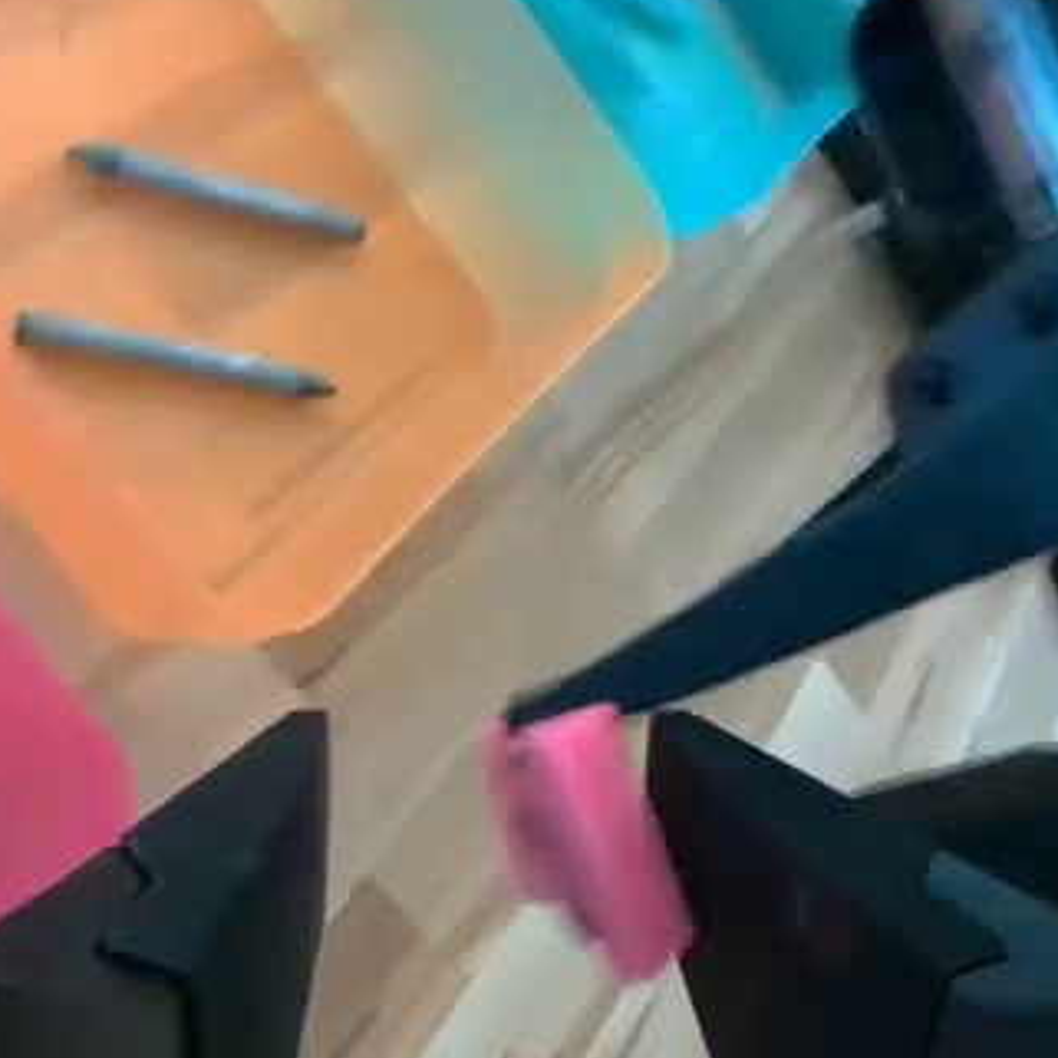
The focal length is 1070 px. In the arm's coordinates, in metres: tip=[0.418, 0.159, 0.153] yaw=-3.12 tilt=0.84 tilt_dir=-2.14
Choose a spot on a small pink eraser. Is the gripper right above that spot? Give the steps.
Small pink eraser: at (588, 842)
Going straight down, the gripper lands at: (508, 766)
Offset right in the picture ≈ 0.000 m
Offset up in the picture ≈ -0.008 m
Picture right, in the arm's axes = (cos(yaw), sin(yaw)) = (cos(-3.12), sin(-3.12)) = (-1.000, -0.022)
Picture up, in the arm's axes = (-sin(yaw), cos(yaw)) = (0.022, -1.000)
Move = offset right * picture right + offset up * picture up = 0.000 * (-1.000, -0.022) + (-0.008) * (0.022, -1.000) = (0.000, 0.008) m
Goal = tip + move = (0.418, 0.159) + (0.000, 0.008) = (0.418, 0.167) m
Length of the move = sqrt(0.000^2 + 0.008^2) = 0.008 m
Lined up (within 0.02 m)? 0.008 < 0.02, so yes
